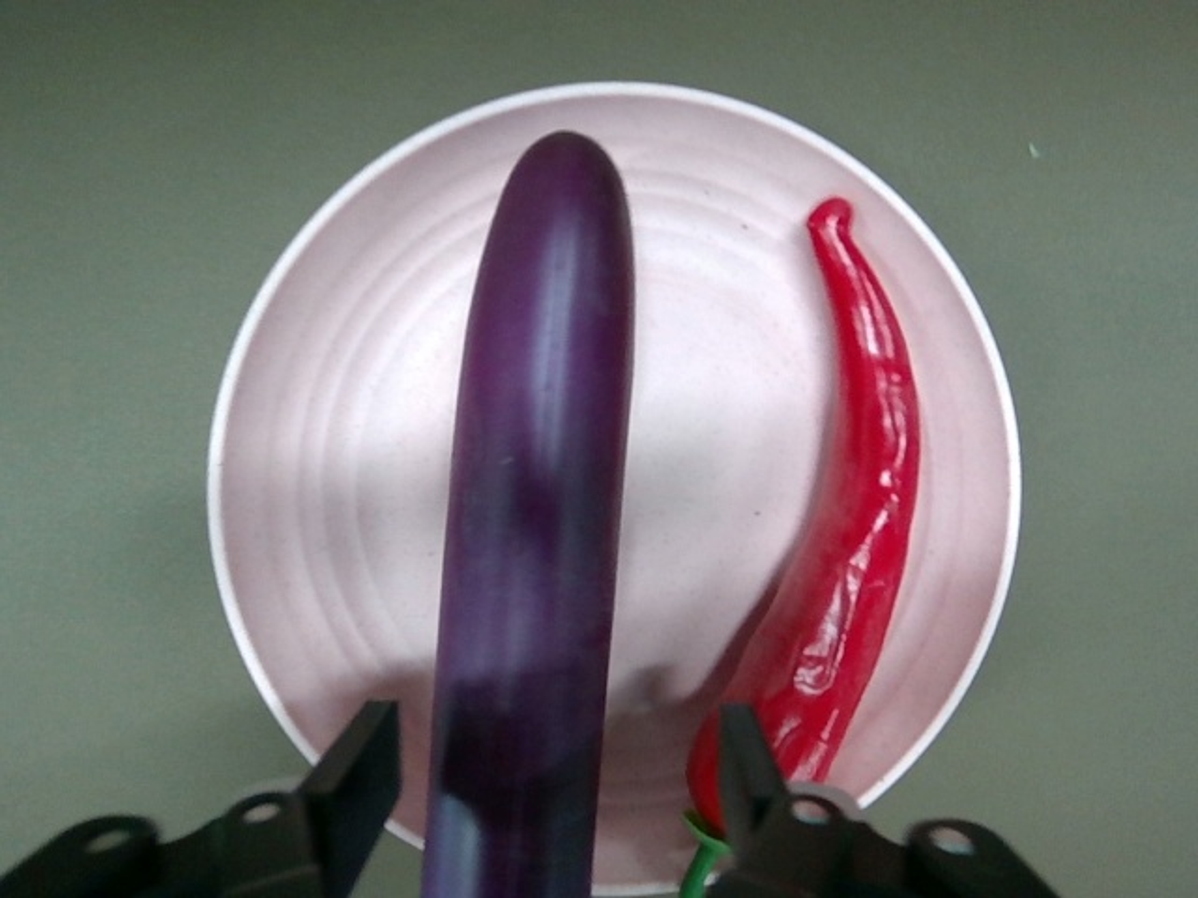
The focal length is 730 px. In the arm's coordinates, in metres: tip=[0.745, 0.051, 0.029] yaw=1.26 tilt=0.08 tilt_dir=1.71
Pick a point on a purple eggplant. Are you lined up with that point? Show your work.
Purple eggplant: pixel (547, 365)
Spot straight below the gripper: (559, 731)
Error right in the picture ≈ -0.001 m
Error up in the picture ≈ 0.082 m
Picture right, in the arm's axes = (cos(yaw), sin(yaw)) = (cos(1.26), sin(1.26)) = (0.306, 0.952)
Picture up, in the arm's axes = (-sin(yaw), cos(yaw)) = (-0.952, 0.306)
Move = error right × picture right + error up × picture up = -0.001 × (0.306, 0.952) + 0.082 × (-0.952, 0.306) = (-0.078, 0.024) m
Target = tip + move = (0.745, 0.051) + (-0.078, 0.024) = (0.667, 0.075) m
Distance to move = √((-0.078)² + 0.024²) = 0.082 m
Lined up (within 0.02 m)? 0.082 ≥ 0.02, so no
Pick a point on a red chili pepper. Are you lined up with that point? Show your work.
Red chili pepper: pixel (805, 672)
Spot straight below the gripper: (559, 731)
Error right in the picture ≈ 0.059 m
Error up in the picture ≈ 0.009 m
Picture right, in the arm's axes = (cos(yaw), sin(yaw)) = (cos(1.26), sin(1.26)) = (0.306, 0.952)
Picture up, in the arm's axes = (-sin(yaw), cos(yaw)) = (-0.952, 0.306)
Move = error right × picture right + error up × picture up = 0.059 × (0.306, 0.952) + 0.009 × (-0.952, 0.306) = (0.009, 0.059) m
Target = tip + move = (0.745, 0.051) + (0.009, 0.059) = (0.754, 0.110) m
Distance to move = √(0.009² + 0.059²) = 0.060 m
Lined up (within 0.02 m)? 0.060 ≥ 0.02, so no
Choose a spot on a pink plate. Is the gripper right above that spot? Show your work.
Pink plate: pixel (334, 406)
Spot straight below the gripper: (559, 731)
Error right in the picture ≈ -0.055 m
Error up in the picture ≈ 0.075 m
Picture right, in the arm's axes = (cos(yaw), sin(yaw)) = (cos(1.26), sin(1.26)) = (0.306, 0.952)
Picture up, in the arm's axes = (-sin(yaw), cos(yaw)) = (-0.952, 0.306)
Move = error right × picture right + error up × picture up = -0.055 × (0.306, 0.952) + 0.075 × (-0.952, 0.306) = (-0.088, -0.029) m
Target = tip + move = (0.745, 0.051) + (-0.088, -0.029) = (0.657, 0.022) m
Distance to move = √((-0.088)² + (-0.029)²) = 0.093 m
Lined up (within 0.02 m)? 0.093 ≥ 0.02, so no
